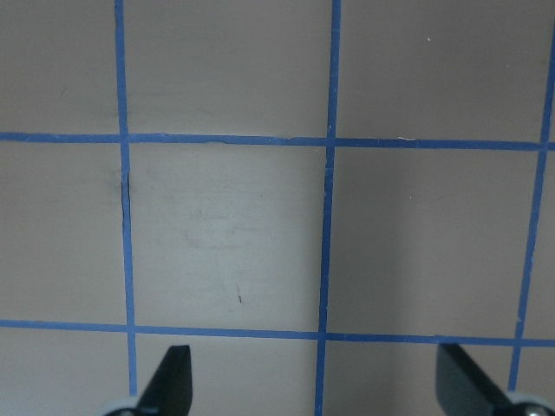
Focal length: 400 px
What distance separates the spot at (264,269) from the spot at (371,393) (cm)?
approximately 21.2 cm
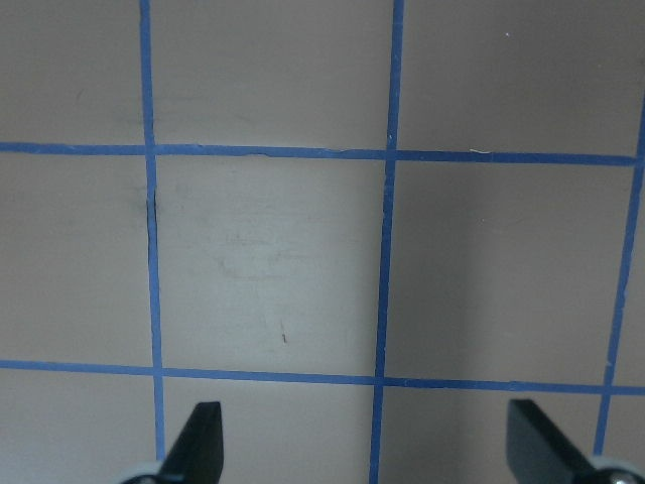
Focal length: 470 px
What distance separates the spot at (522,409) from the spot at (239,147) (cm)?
approximately 38.4 cm
